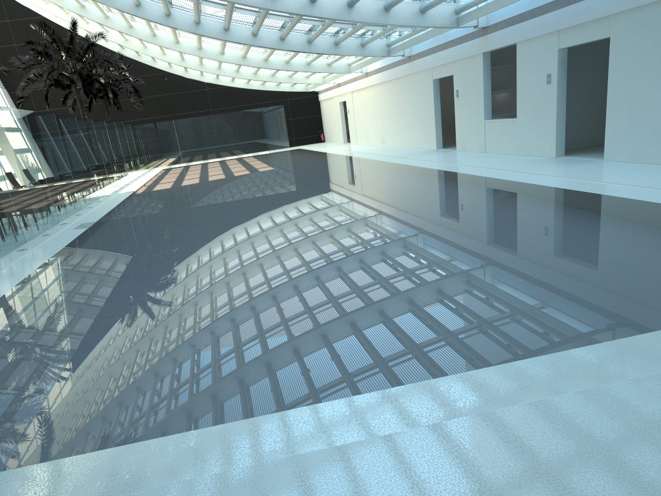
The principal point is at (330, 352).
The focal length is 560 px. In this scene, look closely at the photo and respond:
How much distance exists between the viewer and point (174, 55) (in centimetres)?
2953

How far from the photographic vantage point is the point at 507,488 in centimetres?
242

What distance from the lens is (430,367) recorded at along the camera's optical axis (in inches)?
147

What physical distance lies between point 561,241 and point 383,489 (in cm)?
476

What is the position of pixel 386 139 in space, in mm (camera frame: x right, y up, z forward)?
(2546, 9623, 25367)

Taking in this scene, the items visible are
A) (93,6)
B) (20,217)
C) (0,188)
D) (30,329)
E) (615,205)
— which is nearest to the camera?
(30,329)

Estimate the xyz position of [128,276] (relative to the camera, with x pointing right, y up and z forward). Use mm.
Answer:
(-2701, 1018, 7536)

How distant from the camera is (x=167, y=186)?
21339 millimetres

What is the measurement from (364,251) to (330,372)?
3530mm

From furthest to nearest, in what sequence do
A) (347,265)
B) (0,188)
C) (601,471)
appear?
(0,188) → (347,265) → (601,471)

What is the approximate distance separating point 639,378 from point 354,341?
6.40 ft

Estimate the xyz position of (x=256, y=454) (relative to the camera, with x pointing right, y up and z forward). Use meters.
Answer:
(-0.39, -0.54, 2.97)

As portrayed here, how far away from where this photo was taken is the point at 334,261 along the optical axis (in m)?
6.82

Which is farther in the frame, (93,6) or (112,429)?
(93,6)

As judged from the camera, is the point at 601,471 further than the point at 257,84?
No

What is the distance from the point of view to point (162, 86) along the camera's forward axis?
1406 inches

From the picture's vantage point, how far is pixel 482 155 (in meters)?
15.9

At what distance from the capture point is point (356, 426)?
123 inches

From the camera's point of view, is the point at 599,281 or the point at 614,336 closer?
the point at 614,336

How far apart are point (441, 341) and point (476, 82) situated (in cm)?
1467

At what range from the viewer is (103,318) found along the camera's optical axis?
5.85m

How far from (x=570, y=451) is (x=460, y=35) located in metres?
17.1

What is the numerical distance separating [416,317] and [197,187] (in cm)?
1623
